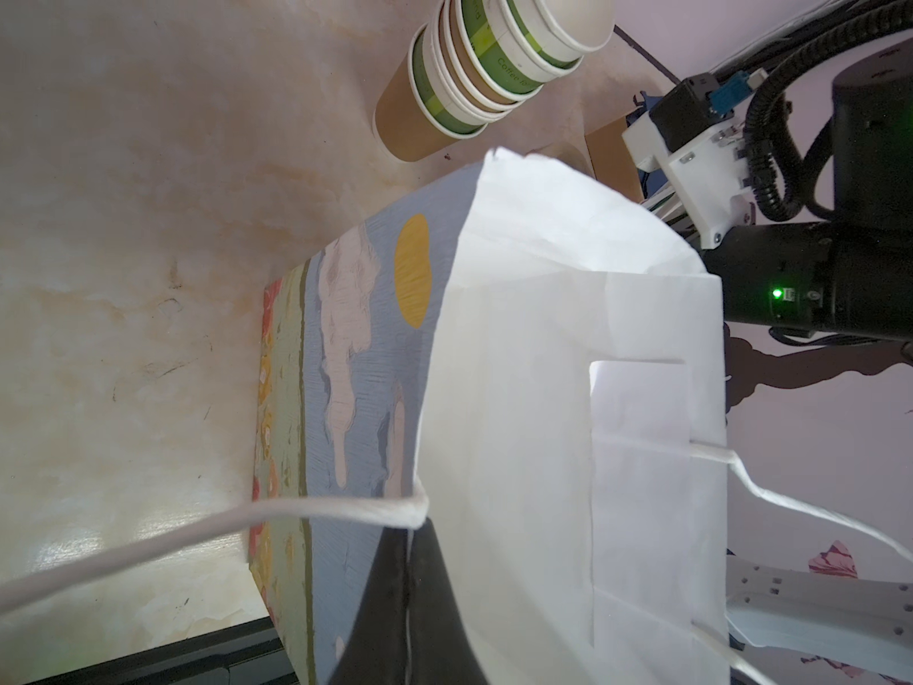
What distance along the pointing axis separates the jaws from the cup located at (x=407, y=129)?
about 30.5 centimeters
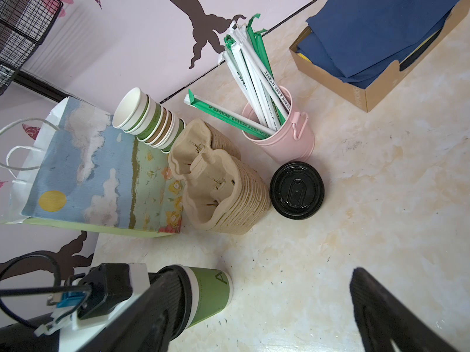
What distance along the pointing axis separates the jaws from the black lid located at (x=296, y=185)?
about 23.0 centimeters
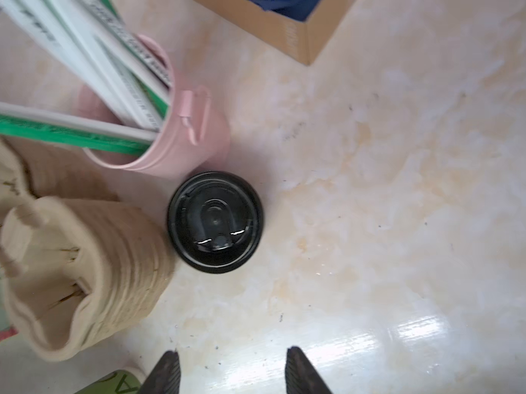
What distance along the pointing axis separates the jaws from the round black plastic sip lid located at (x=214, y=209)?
about 17.0 centimeters
